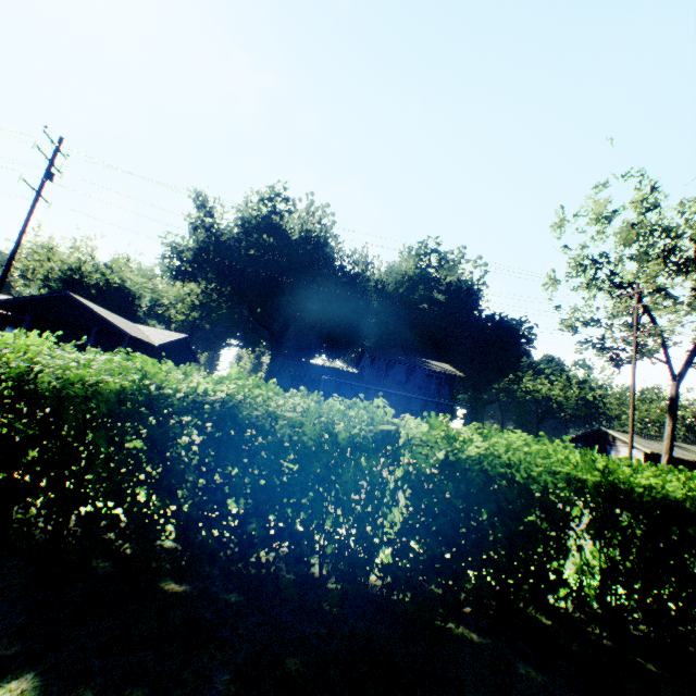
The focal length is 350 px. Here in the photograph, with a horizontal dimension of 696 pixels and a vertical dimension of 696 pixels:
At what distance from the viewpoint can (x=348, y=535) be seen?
2977mm

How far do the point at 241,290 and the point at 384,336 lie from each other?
1218 inches

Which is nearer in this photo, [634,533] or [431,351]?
[634,533]

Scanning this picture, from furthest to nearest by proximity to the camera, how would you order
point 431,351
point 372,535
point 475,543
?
point 431,351
point 372,535
point 475,543

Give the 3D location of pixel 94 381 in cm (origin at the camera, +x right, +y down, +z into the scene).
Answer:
(-211, 28, 290)

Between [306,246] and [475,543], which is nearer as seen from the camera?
[475,543]

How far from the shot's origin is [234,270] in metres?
52.7

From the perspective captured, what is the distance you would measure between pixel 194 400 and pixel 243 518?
1.08 m

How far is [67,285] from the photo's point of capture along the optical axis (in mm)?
54812

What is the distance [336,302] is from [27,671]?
50.7 metres

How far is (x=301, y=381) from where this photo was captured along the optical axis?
38.7m

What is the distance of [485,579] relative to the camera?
2.93m

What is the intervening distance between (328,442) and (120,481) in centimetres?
175

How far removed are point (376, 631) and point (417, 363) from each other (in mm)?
38564

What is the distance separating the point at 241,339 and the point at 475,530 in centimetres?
6876

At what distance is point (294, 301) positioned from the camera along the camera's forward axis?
56344mm

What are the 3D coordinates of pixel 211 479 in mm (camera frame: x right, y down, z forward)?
(-1146, 1100, 2922)

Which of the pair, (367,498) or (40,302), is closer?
(367,498)

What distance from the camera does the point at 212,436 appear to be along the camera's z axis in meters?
3.01

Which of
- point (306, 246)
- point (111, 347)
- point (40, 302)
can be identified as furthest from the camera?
point (306, 246)

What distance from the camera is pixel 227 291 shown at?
6097cm

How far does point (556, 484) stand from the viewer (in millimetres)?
3213

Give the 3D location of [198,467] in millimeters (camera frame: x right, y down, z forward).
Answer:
(-1318, 1049, 3066)
